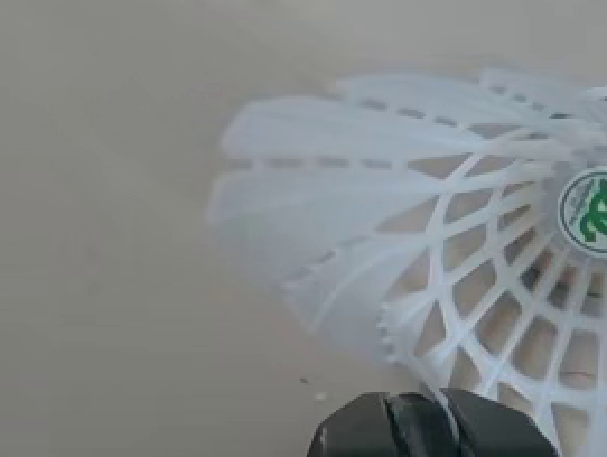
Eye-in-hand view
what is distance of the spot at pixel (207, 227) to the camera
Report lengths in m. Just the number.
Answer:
0.115
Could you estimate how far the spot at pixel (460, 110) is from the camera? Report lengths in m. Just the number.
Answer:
0.140
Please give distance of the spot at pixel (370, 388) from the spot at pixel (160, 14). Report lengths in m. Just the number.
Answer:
0.067
